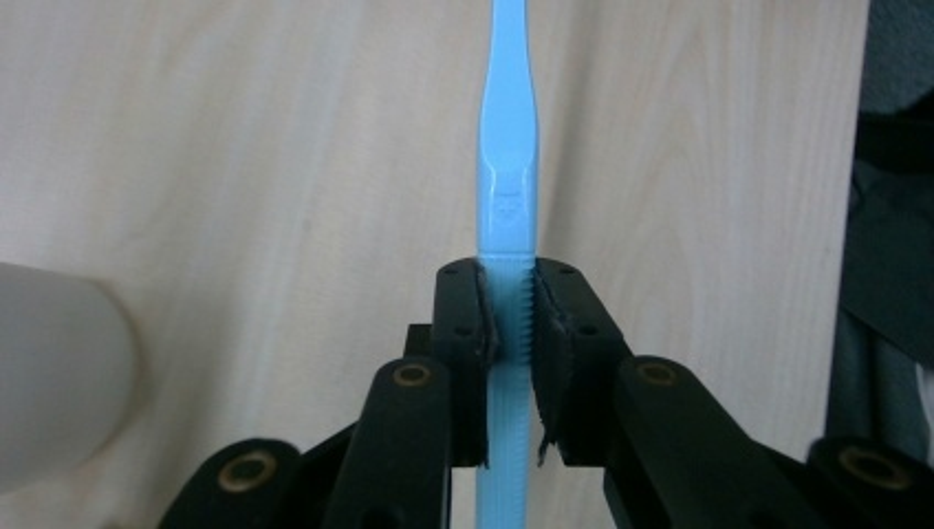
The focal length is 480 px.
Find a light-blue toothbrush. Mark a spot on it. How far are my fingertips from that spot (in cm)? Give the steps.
Where the fingertips would meet: pixel (507, 296), depth ≈ 11.4 cm
Light-blue toothbrush: pixel (507, 146), depth ≈ 8.6 cm
Ahead = object depth − fingertip depth = 8.6 − 11.4 = -2.8 cm
Right of the fingertips ≈ -0.2 cm
Down from the fingertips ≈ -2.9 cm
Distance = √(ahead² + right² + down²) = √((-2.8)² + (-0.2)² + (-2.9)²) = 4.0 cm
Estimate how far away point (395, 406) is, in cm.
6.3
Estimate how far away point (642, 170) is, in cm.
17.5
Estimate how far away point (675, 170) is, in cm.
17.5
